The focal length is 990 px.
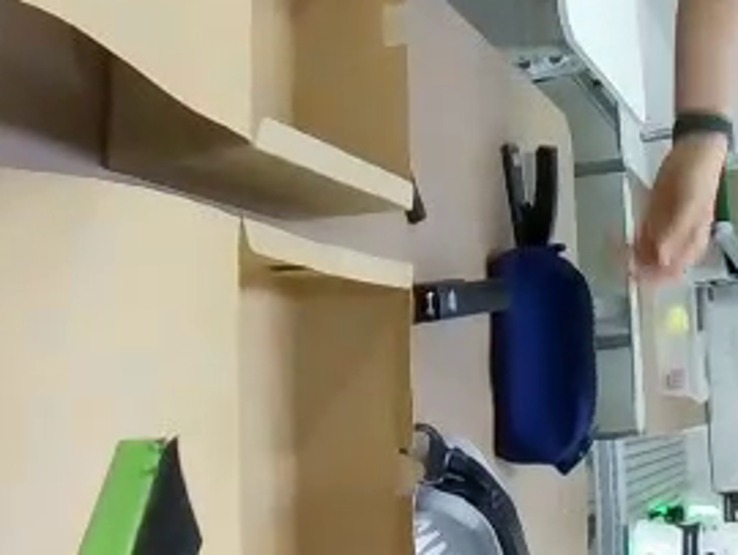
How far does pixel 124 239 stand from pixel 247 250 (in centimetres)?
9.4

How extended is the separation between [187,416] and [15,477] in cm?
8.9

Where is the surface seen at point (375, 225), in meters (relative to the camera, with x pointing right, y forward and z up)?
(0.005, 0.748, 0.039)

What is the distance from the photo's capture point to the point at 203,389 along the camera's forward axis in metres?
0.400

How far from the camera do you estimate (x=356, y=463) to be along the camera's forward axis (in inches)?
23.58

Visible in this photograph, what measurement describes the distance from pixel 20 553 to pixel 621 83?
5.176 feet

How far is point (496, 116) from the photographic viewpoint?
3.321 ft

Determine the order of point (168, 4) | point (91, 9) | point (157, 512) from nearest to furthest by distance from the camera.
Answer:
point (157, 512) → point (91, 9) → point (168, 4)

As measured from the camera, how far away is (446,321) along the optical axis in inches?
33.54

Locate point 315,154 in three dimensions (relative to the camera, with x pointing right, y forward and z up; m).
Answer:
(-0.027, 0.494, 0.061)

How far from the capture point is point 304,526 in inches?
23.72

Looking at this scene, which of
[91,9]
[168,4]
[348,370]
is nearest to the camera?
[91,9]

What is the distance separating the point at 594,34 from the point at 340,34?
3.412ft

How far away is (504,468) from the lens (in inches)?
37.37

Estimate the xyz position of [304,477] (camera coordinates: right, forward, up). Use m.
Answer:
(-0.040, 0.608, -0.124)

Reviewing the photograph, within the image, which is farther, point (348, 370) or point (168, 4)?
point (348, 370)

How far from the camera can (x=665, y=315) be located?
2160 mm

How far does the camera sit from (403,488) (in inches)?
23.14

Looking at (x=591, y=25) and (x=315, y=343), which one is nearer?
(x=315, y=343)

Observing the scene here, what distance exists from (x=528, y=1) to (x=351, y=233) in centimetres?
100.0

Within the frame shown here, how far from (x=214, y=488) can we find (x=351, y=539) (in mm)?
213

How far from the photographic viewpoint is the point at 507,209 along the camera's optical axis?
1.019m

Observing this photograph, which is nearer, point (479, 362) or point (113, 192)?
point (113, 192)
